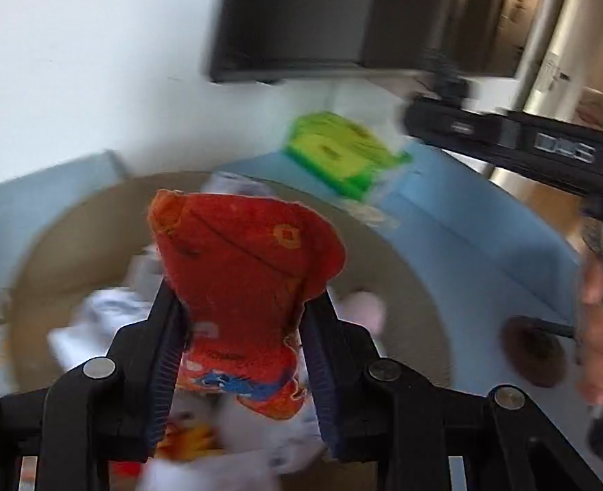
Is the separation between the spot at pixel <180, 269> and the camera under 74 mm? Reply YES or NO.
NO
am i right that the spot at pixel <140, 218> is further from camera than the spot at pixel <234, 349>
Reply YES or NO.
YES
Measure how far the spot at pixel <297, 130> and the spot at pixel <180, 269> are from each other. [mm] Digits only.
447
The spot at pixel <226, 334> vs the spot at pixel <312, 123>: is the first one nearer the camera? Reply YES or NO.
YES
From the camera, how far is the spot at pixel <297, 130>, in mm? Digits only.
523
